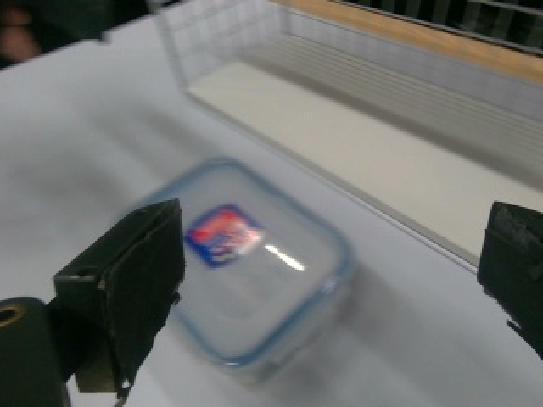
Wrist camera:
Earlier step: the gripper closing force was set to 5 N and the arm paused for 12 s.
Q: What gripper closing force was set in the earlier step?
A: The gripper closing force was set to 5 N.
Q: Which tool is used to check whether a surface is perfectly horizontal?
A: A spirit level.
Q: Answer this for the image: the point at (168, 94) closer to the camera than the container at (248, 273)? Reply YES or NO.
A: NO
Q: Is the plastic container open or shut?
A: The plastic container appears to be shut.
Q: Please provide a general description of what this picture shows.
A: The picture shows a clear plastic container with a blue rim on a pale surface between dark gripper fingers, beside a white structure with wire mesh sides and a wooden strip.
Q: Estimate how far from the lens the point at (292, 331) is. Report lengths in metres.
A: Around 0.164 metres
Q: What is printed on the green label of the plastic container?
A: The label is not green; it is mainly red and blue.
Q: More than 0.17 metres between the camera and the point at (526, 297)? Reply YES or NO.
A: NO
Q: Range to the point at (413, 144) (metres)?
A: Around 0.289 metres
